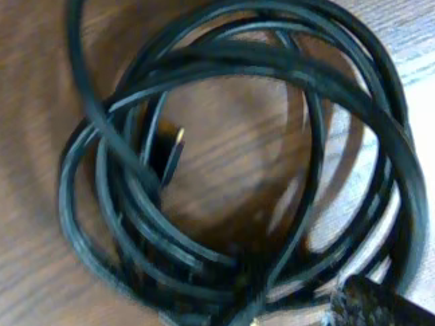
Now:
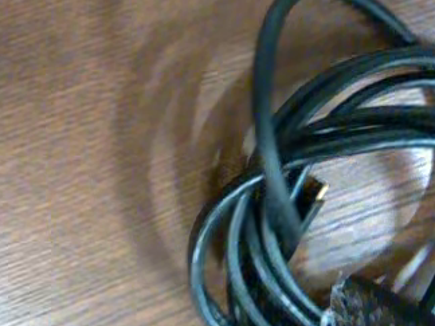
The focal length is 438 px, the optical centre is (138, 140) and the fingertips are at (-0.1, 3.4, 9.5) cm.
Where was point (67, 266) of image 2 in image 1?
out of view
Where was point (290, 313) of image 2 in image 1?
[171, 254]
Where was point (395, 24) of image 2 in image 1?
out of view
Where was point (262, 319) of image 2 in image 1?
[151, 265]
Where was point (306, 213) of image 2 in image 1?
[168, 157]
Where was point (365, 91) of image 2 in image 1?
[203, 39]
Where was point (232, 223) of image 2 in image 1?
[97, 173]
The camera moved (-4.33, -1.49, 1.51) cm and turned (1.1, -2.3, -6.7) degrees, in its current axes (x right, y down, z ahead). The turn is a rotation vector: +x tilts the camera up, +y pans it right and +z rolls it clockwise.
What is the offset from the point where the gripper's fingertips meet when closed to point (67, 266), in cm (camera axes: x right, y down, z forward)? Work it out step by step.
Match in image 1: out of view, so can't triangulate
Depth ≈ 17.5 cm
Right of the camera = (x − centre x) × depth ÷ focal length = (67 − 138) × 17.5 ÷ 438 = -2.8 cm
Down from the camera = (y − centre y) × depth ÷ focal length = (266 − 140) × 17.5 ÷ 438 = 5.0 cm
Offset = (right, down, depth) − fingertips = (-2.8, 5.0, 17.5) − (-0.1, 3.4, 9.5) = (-2.7, 1.6, 8.0) cm
Between the fingers? no
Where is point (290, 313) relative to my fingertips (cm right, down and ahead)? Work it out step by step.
Match in image 1: (171, 254)
Lens distortion: small
Without the rotation = (171, 254) rotated by (-1.1, 2.3, 6.7) degrees = (175, 268)
Disparity in x = 175 − 290 = -115 px
Pixels from centre = 175 − 138 = 37 px
Depth = (focal length × move right − pixels from centre × move ahead) ÷ disparity = (438 × (-4.33) − 37 × 1.51) ÷ (-115) = (-1896.54 − 55.87) ÷ (-115) = -1952.41 ÷ (-115) = 17.0 cm
Right of the camera = (x − centre x) × depth ÷ focal length = (290 − 138) × 17.0 ÷ 438 = 5.9 cm
Down from the camera = (y − centre y) × depth ÷ focal length = (313 − 140) × 17.0 ÷ 438 = 6.7 cm
Offset = (right, down, depth) − fingertips = (5.9, 6.7, 17.0) − (-0.1, 3.4, 9.5) = (6.0, 3.3, 7.5) cm
Between the fingers? no
